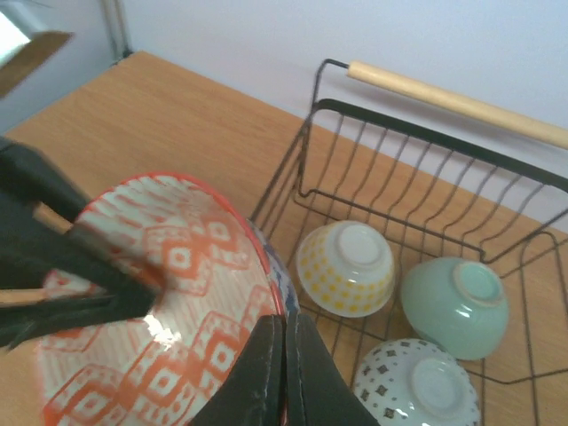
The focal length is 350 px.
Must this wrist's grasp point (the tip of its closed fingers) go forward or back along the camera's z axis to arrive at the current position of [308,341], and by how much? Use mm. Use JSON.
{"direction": "back", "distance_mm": 21}

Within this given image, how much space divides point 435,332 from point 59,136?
0.565 meters

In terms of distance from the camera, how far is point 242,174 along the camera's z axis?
516mm

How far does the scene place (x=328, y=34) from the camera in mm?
489

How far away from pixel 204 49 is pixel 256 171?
10.18 inches

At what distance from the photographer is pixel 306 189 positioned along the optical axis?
516 millimetres

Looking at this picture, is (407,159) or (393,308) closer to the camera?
(393,308)

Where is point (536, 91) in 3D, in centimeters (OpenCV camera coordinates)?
(31.1, -14.5, 42.1)

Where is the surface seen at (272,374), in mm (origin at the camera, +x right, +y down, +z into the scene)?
(-2, 30, 65)

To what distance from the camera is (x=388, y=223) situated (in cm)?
49.7

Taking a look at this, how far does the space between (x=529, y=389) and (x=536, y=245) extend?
0.717 ft

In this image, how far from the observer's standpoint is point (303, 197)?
0.505 metres

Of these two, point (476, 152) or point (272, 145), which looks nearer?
point (476, 152)

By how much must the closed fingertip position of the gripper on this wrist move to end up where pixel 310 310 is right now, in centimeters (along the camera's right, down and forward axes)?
(3.2, 8.0, 30.5)

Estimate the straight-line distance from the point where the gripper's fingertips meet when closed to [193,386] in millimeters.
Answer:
73

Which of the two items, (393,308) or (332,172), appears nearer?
(393,308)

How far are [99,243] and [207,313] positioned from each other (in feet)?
0.186

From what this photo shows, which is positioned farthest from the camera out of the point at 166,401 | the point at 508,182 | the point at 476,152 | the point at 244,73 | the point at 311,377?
the point at 244,73

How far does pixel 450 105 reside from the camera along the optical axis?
0.362 metres

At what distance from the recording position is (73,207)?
15.2cm

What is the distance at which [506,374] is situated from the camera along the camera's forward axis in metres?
0.391

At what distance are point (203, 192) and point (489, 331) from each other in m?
0.357

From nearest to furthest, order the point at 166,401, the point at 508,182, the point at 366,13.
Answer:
the point at 166,401 → the point at 366,13 → the point at 508,182

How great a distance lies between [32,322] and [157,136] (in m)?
0.451

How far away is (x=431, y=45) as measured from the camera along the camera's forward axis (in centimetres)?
43.9

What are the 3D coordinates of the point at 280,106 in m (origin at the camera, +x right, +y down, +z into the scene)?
(-0.001, -0.183, 0.618)

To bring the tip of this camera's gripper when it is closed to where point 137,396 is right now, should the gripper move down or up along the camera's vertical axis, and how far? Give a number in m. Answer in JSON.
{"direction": "down", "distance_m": 0.043}
